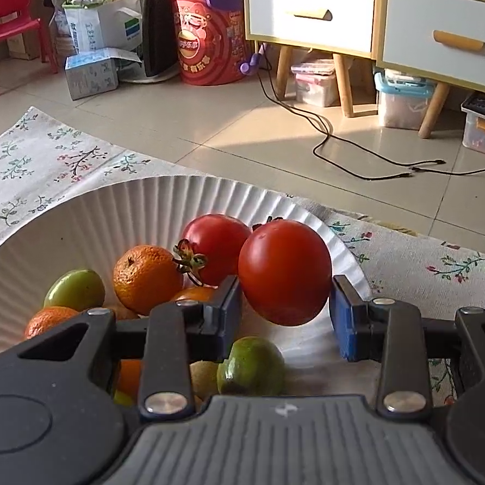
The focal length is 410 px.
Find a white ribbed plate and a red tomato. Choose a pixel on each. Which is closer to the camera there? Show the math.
White ribbed plate: pixel (89, 229), depth ≈ 21.7 cm
Red tomato: pixel (286, 268), depth ≈ 12.7 cm
Comparison: 12.7 < 21.7
Closer to the camera: red tomato
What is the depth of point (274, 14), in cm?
100.5
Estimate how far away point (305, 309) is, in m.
0.129
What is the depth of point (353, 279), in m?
0.175
